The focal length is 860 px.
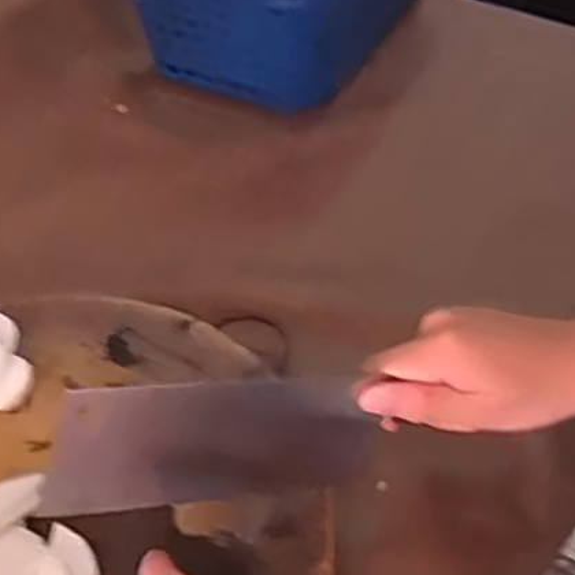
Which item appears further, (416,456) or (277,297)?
(277,297)

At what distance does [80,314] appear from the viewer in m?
0.591

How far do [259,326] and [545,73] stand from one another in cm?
43.7

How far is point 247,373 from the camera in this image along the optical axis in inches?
21.62

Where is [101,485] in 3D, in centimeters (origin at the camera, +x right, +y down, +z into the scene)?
(-9.2, 9.9, 43.4)

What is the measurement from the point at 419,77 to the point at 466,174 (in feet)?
0.363

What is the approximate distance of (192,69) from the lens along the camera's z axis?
79.8cm

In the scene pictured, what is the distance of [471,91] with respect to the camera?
33.99 inches

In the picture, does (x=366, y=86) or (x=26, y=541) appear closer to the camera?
(x=26, y=541)

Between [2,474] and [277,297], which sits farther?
[277,297]

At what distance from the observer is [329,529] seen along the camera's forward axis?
1.535 feet

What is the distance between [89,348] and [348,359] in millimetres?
174

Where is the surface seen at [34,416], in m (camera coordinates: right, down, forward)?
(-0.154, 0.079, 0.535)

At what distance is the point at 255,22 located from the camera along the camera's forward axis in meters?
0.728

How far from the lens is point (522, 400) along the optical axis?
448mm

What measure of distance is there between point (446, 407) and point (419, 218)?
1.630ft

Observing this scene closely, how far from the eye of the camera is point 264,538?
0.470 m

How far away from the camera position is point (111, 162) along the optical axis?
0.736 m

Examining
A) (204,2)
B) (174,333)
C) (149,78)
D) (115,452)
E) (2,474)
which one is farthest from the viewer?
(149,78)

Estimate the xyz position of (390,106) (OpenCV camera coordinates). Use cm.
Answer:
(10.5, -18.2, 87.2)

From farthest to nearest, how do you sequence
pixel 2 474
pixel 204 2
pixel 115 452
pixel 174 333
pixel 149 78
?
pixel 149 78 → pixel 204 2 → pixel 174 333 → pixel 2 474 → pixel 115 452

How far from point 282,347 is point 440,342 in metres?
0.171

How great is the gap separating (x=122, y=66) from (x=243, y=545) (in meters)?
0.607
